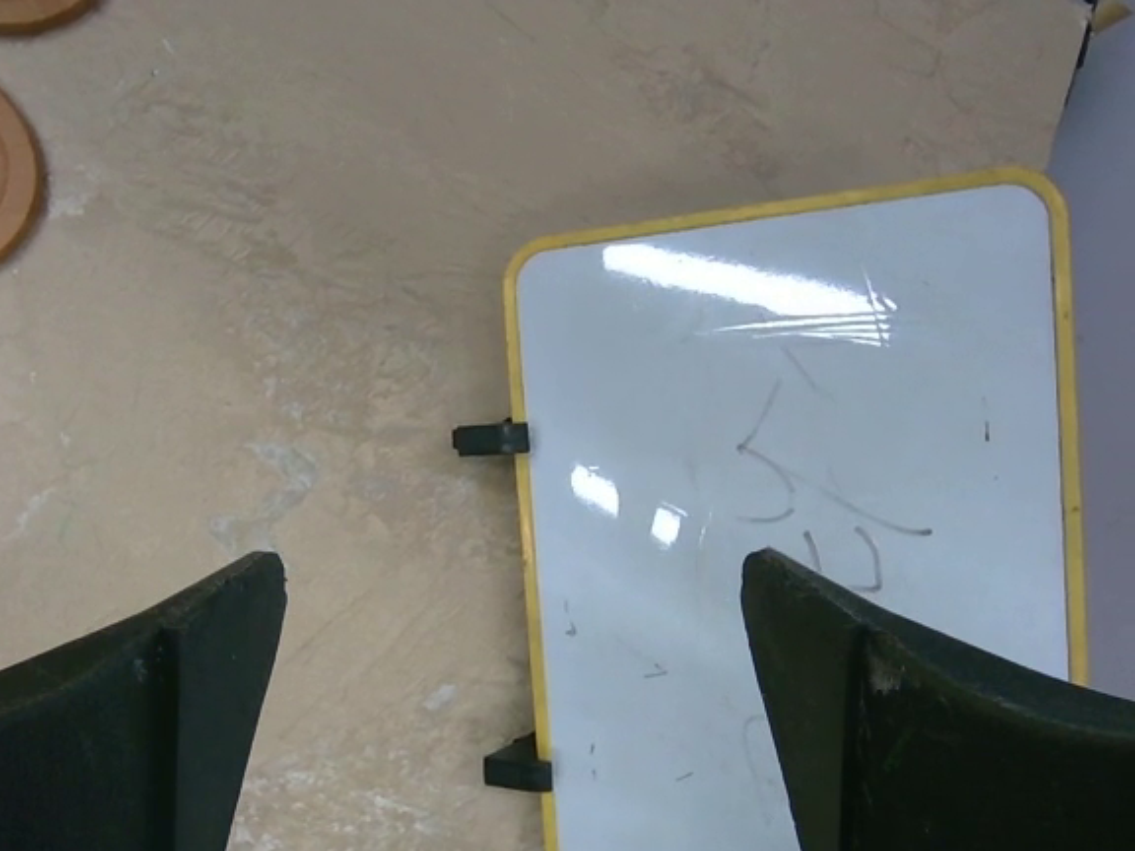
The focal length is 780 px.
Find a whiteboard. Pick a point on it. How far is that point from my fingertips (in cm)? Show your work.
Where the fingertips would meet: pixel (511, 565), depth ≈ 15.0 cm
Whiteboard: pixel (801, 493), depth ≈ 30.5 cm
Ahead = object depth - fingertip depth = 30.5 - 15.0 = 15.5 cm
Right of the fingertips ≈ 11.3 cm
Down from the fingertips ≈ -1.2 cm
Total distance = √(ahead² + right² + down²) = √(15.5² + 11.3² + (-1.2)²) = 19.2 cm
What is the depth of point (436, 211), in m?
0.353
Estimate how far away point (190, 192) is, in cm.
32.4
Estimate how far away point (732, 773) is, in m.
0.322
